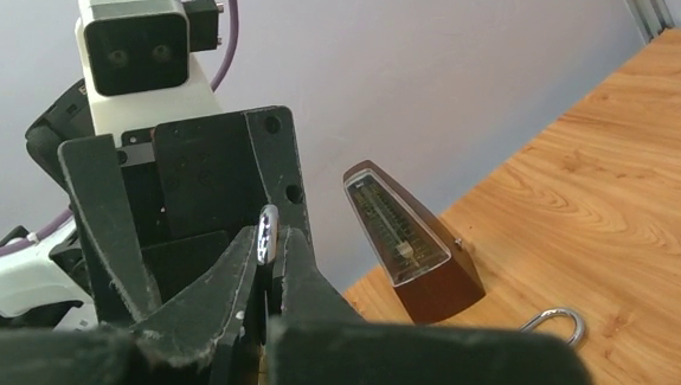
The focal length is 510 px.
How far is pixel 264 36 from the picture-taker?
27.18 inches

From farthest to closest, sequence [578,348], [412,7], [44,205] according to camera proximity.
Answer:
[412,7] > [44,205] > [578,348]

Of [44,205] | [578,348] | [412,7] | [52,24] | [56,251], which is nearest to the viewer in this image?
[56,251]

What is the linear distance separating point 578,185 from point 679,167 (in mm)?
105

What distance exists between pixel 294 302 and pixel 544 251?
0.579 meters

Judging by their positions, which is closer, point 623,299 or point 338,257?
point 623,299

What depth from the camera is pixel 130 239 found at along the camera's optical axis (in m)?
0.182

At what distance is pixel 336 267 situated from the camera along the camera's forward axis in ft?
2.716

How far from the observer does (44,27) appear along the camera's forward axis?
1.991ft

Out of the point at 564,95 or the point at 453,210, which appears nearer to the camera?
the point at 453,210

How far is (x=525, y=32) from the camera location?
798 mm

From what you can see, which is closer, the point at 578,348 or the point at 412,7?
the point at 578,348

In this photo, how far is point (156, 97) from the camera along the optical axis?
0.221 meters

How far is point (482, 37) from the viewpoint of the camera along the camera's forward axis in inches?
30.75

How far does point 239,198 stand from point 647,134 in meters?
0.608

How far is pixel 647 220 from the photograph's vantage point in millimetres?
563

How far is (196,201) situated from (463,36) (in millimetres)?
652

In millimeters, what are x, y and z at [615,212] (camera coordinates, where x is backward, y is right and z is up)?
(-596, 301, -22)

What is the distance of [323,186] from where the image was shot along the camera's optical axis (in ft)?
2.566

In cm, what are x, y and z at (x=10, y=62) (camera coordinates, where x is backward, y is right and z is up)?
(-60.6, -42.7, 16.8)

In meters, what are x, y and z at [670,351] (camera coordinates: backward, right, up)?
(-0.452, 0.270, -0.131)

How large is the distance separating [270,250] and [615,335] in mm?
466

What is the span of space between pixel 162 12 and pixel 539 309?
1.616 feet
